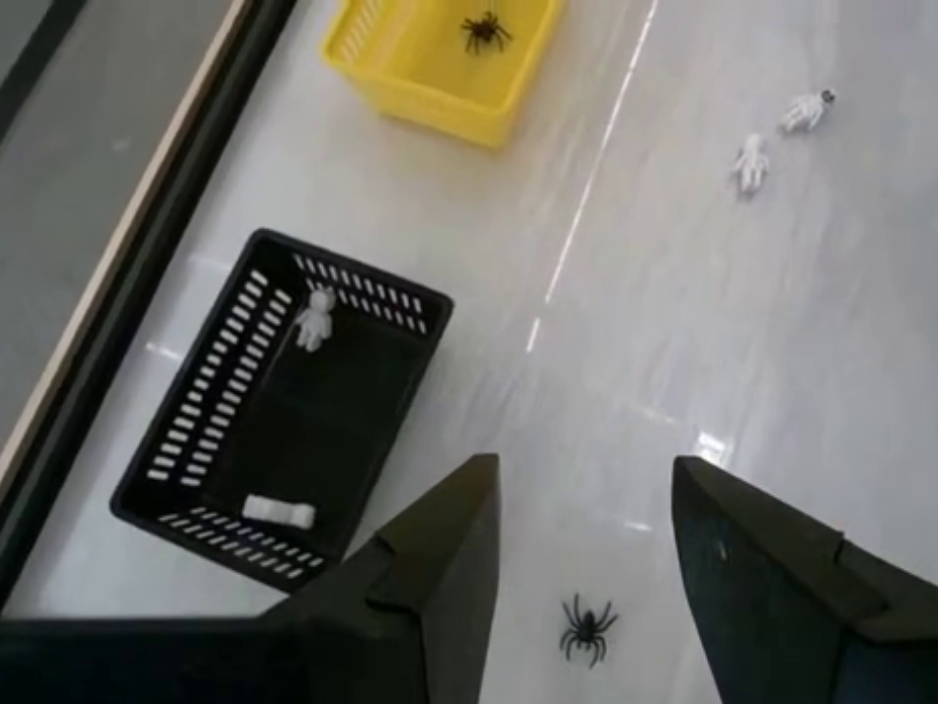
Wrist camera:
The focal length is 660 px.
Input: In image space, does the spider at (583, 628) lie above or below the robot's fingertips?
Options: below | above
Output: below
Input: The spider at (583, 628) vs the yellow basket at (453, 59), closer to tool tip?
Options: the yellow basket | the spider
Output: the spider
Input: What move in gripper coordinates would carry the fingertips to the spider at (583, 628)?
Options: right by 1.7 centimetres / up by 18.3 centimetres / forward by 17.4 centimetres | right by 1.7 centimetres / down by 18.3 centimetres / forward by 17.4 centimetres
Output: right by 1.7 centimetres / down by 18.3 centimetres / forward by 17.4 centimetres
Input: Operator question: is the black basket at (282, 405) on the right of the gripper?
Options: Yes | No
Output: No
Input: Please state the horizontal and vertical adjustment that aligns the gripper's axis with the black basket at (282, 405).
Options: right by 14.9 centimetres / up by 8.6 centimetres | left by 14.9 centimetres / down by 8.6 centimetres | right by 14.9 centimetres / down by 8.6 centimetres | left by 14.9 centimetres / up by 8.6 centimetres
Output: left by 14.9 centimetres / down by 8.6 centimetres
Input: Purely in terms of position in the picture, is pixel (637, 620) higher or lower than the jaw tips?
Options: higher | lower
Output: lower
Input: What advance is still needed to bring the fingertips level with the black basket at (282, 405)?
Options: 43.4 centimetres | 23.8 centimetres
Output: 23.8 centimetres
